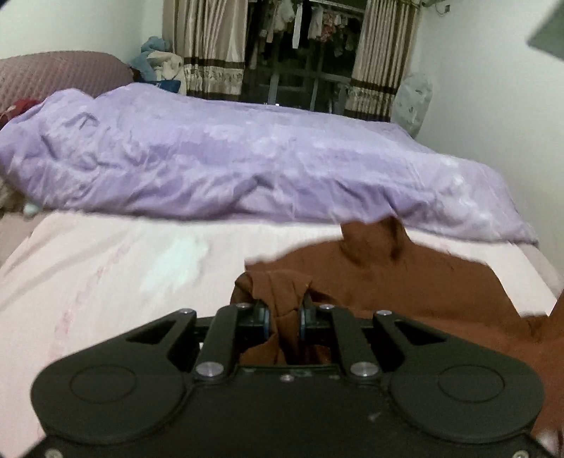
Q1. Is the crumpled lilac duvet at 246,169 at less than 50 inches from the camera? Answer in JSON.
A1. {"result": true}

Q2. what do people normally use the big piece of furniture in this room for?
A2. sleeping or resting on

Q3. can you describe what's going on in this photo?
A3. a black gripper is reaching over a bed, with a brown piece of fabric bunched up between its jaws. behind it there's a rumpled blanket across the bed, and at the back is a window with patterned curtains and clothes hanging up.

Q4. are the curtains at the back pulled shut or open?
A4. they're open, drawn to either side of the window.

